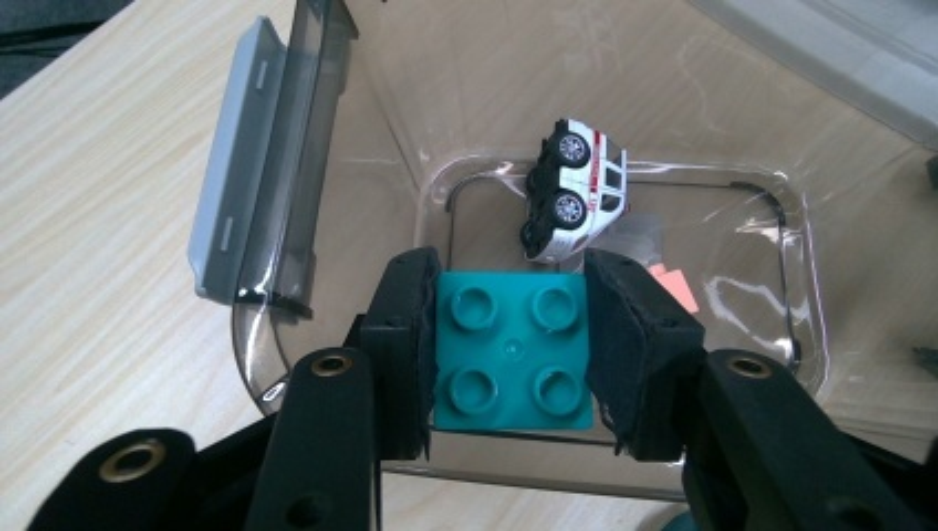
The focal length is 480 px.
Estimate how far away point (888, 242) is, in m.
0.239
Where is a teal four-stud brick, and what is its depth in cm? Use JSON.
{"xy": [509, 352], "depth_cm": 10.4}
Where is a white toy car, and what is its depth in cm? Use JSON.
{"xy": [576, 189], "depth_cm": 20.4}
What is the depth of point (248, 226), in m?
0.133
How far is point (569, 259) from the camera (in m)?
0.241
